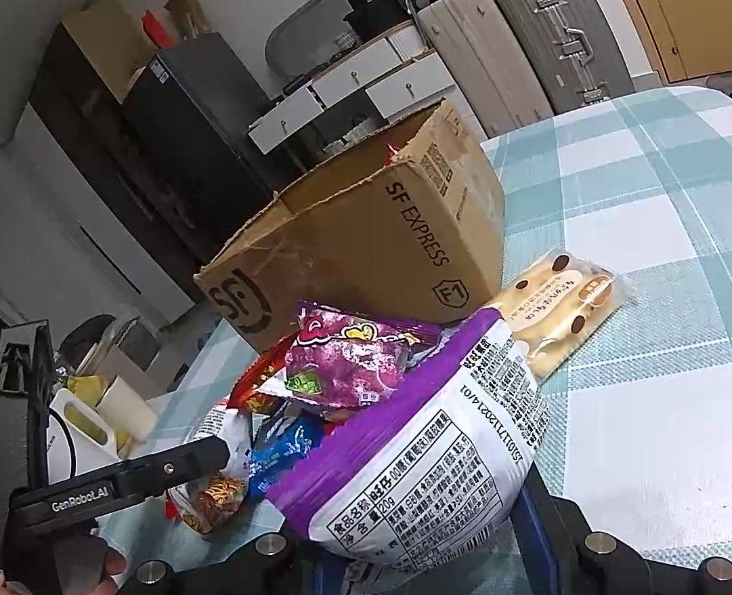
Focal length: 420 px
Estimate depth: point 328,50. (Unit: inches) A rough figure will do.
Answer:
82
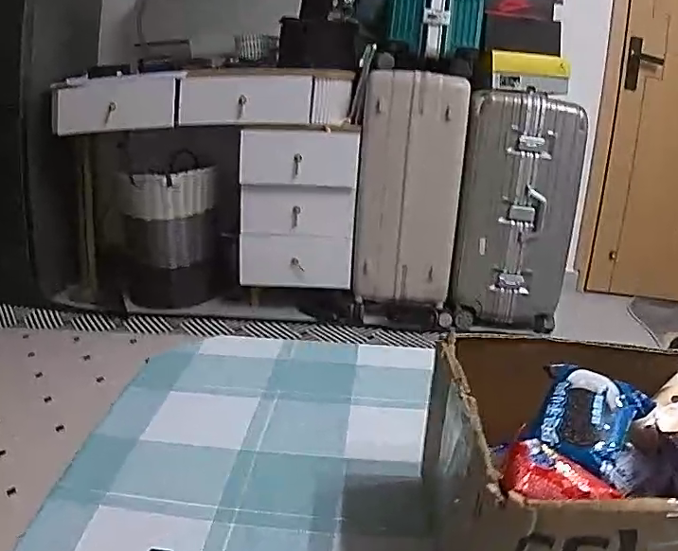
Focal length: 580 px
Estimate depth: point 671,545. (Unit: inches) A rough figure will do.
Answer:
8
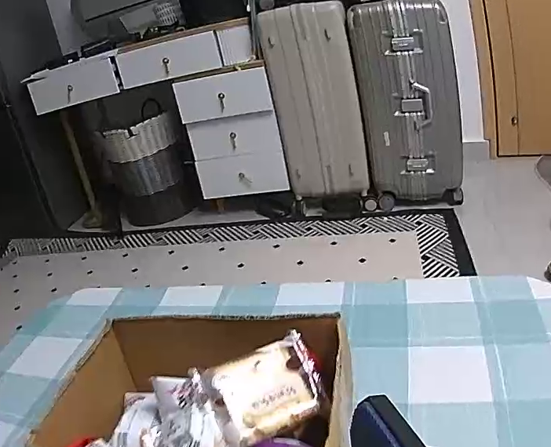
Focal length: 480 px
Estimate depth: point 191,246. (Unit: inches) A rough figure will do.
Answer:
77
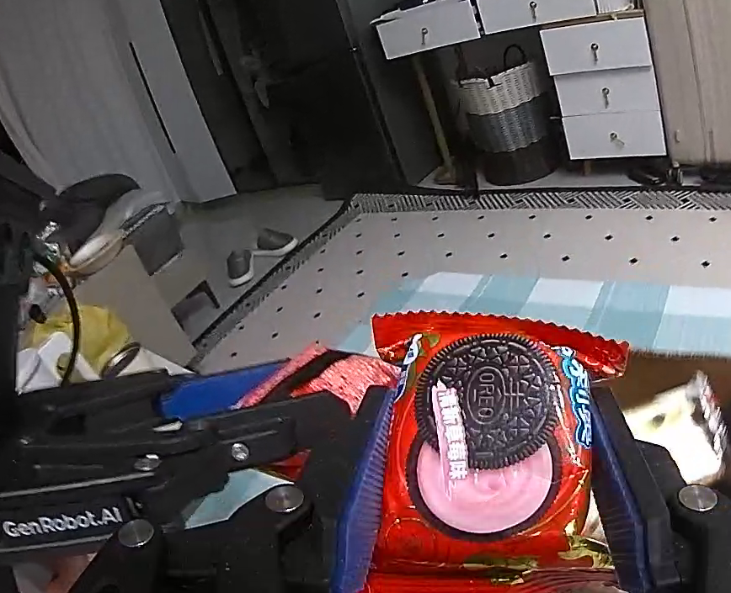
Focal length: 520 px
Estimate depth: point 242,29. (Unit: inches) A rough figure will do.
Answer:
100
